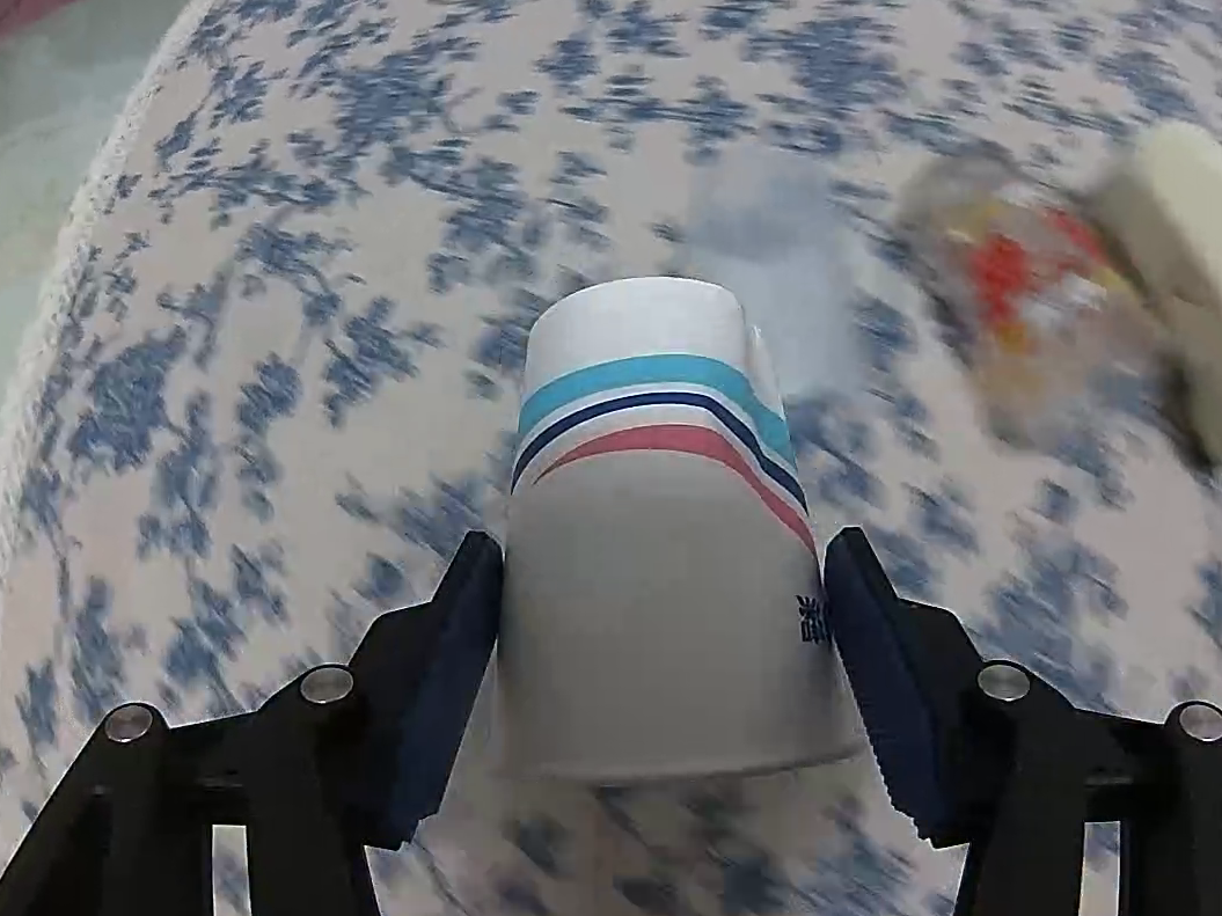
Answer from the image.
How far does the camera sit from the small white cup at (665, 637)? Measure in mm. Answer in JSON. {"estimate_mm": 99}
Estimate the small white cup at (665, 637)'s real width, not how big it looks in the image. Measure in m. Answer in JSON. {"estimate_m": 0.052}
